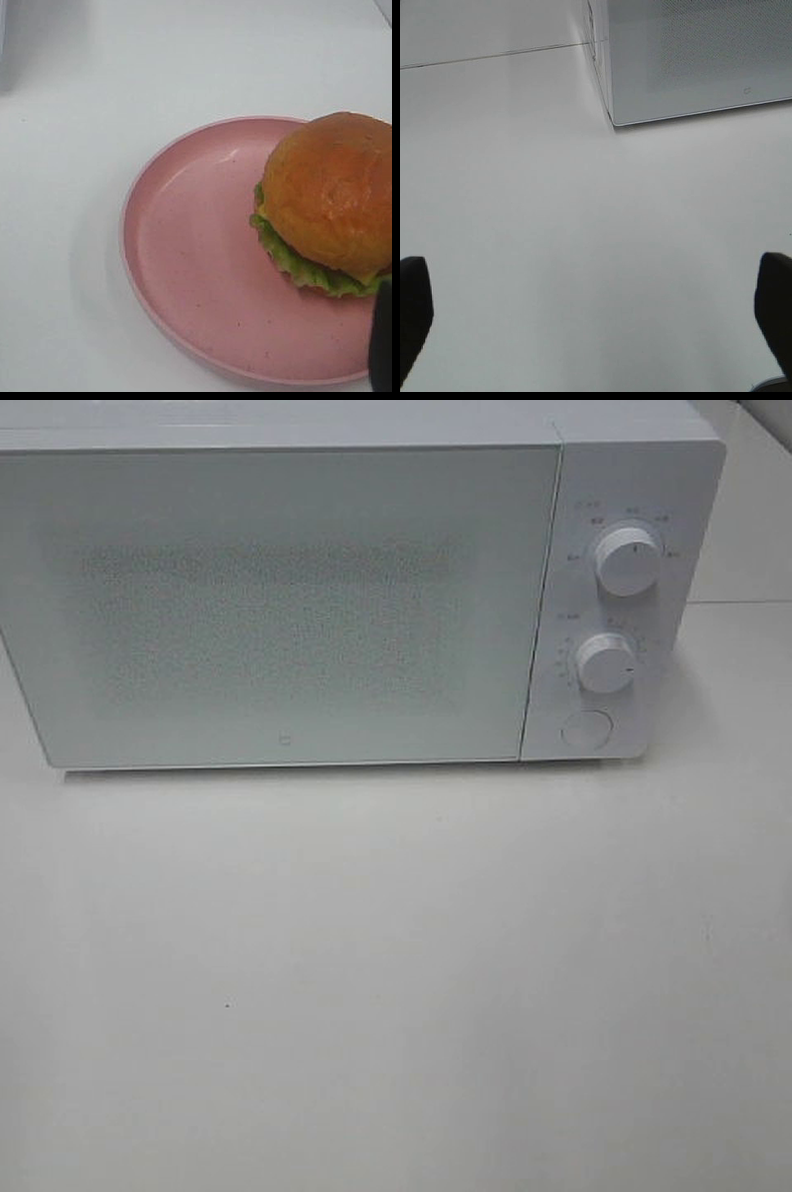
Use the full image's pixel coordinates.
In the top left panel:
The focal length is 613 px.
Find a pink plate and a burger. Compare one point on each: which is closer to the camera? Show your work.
Pink plate: at (198, 267), depth ≈ 38.5 cm
Burger: at (348, 195), depth ≈ 31.4 cm
Compare the depths: 31.4 < 38.5
Closer: burger
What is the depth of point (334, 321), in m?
0.360
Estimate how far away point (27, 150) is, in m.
0.461
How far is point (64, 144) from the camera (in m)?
0.466
